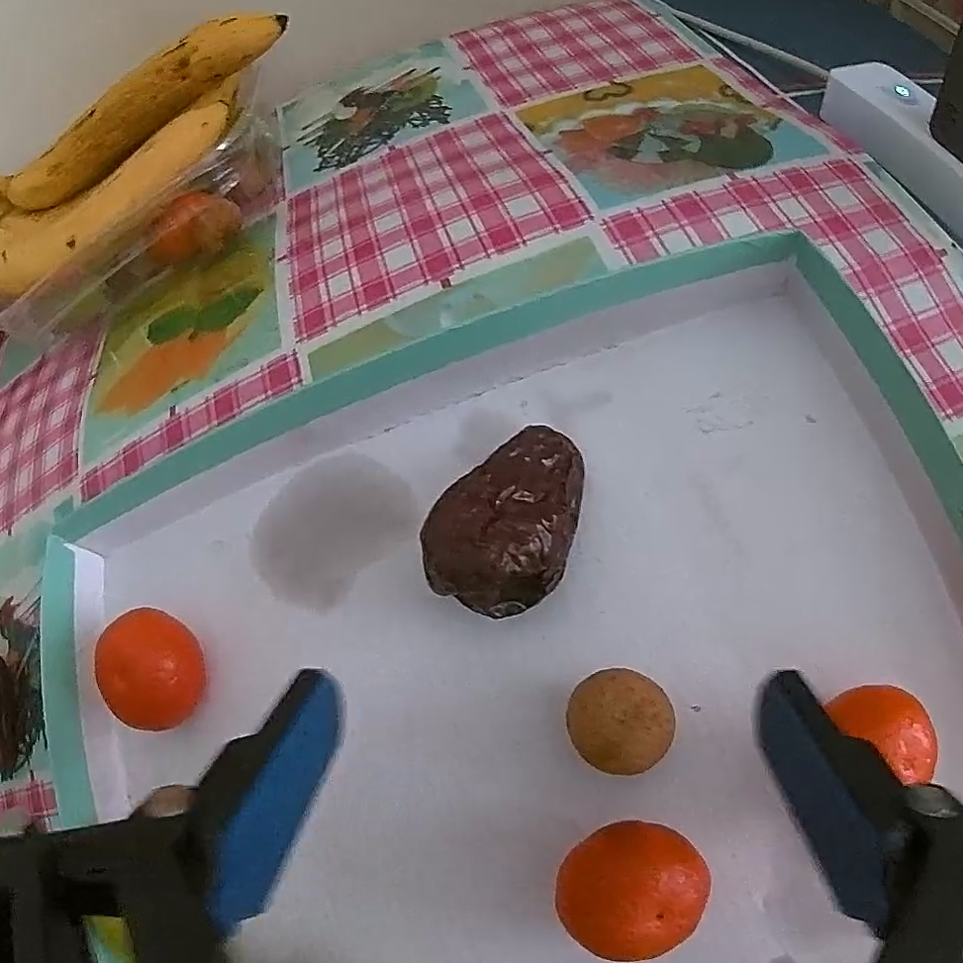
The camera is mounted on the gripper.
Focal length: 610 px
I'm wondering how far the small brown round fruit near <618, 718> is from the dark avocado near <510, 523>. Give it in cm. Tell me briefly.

Straight line: 5.3 cm.

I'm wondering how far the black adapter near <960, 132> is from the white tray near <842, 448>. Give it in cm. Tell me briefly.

Straight line: 16.3 cm.

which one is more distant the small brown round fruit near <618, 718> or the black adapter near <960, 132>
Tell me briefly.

The black adapter is further away.

